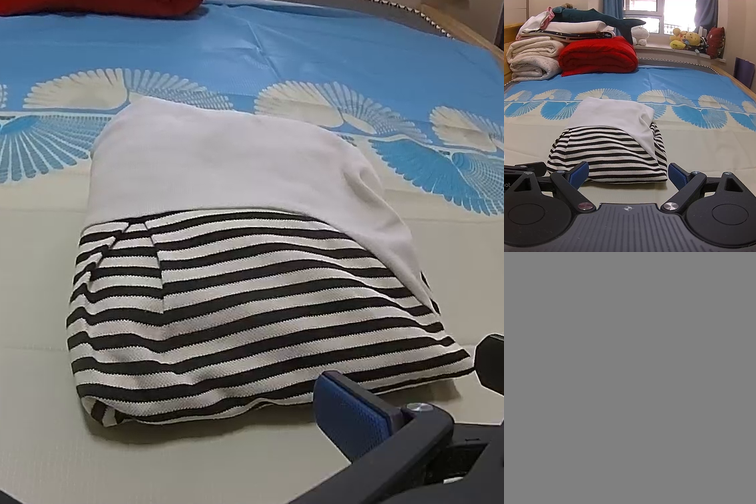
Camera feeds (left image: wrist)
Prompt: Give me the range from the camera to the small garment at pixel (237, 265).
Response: 30.1 cm

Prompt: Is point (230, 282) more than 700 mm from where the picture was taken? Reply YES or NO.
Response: NO

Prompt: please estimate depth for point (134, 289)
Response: 27.8 cm

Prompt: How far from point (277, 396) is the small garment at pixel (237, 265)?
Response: 8.2 cm

